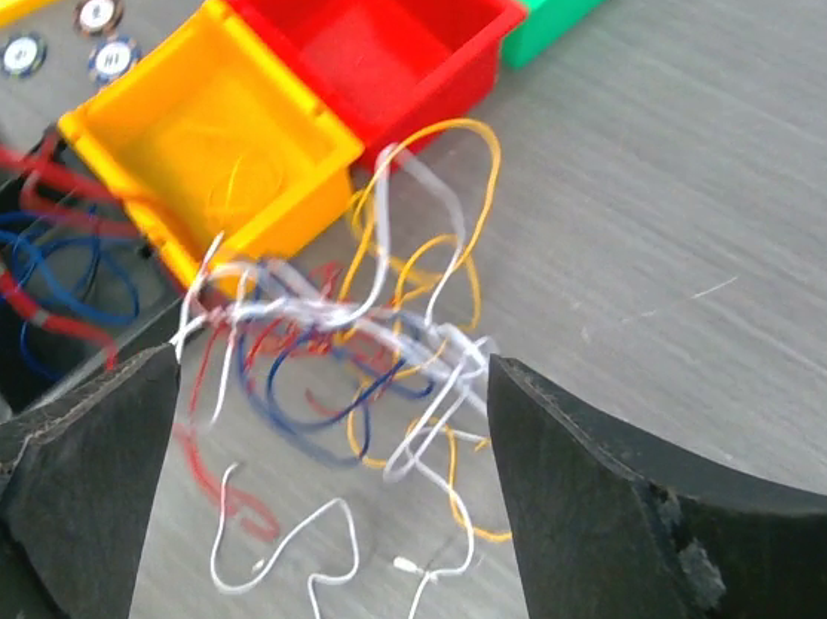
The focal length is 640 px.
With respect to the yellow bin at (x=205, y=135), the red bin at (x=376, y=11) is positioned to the right in the frame.
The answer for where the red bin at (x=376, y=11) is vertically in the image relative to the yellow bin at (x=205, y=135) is up.
